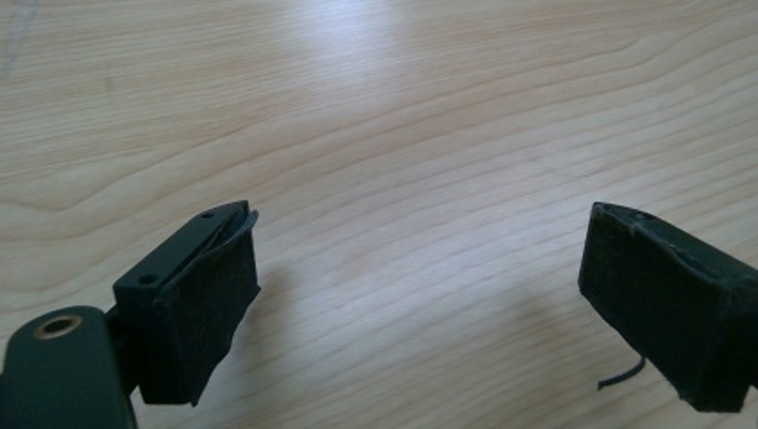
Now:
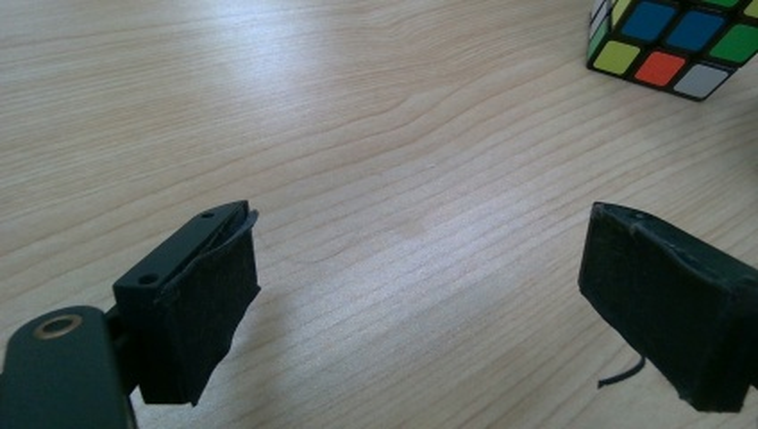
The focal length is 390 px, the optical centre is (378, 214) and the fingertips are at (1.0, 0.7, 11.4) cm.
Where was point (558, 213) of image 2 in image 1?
out of view
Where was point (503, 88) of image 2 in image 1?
[738, 35]
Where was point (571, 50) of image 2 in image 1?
out of view
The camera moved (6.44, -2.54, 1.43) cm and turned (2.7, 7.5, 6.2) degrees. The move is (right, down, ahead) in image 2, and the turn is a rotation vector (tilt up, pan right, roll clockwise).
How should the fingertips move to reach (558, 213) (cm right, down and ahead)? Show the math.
Same point in image 1: out of view, so can't triangulate
Estimated depth ≈ 14.0 cm
Right of the camera = (x - centre x) × depth / focal length = (558 - 378) × 14.0 / 390 = 6.5 cm
Down from the camera = (y - centre y) × depth / focal length = (213 - 214) × 14.0 / 390 = 0.0 cm
From the fingertips = (right, down, depth) - fingertips = (6.5, 0.0, 14.0) - (1.0, 0.7, 11.4) = (5.5, -0.7, 2.6) cm
Would the fingertips close on that exact spot? no
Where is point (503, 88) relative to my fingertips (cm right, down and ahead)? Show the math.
Same point in image 1: (738, 35)
Lens distortion: small
Corrected for the turn = (738, 35) rotated by (-2.7, -7.5, -6.2) degrees = (630, 42)
Disparity in x = 630 - 503 = 127 px
Pixels from centre = 630 - 378 = 252 px
Depth = (focal length × move right - pixels from centre × move ahead) / disparity = (390 × 6.44 - 252 × 1.43) / 127 = (2511.6 - 360.36) / 127 = 2151.24 / 127 = 16.9 cm
Right of the camera = (x - centre x) × depth / focal length = (503 - 378) × 16.9 / 390 = 5.4 cm
Down from the camera = (y - centre y) × depth / focal length = (88 - 214) × 16.9 / 390 = -5.5 cm
From the fingertips = (right, down, depth) - fingertips = (5.4, -5.5, 16.9) - (1.0, 0.7, 11.4) = (4.4, -6.2, 5.5) cm
Would the fingertips close on that exact spot? no
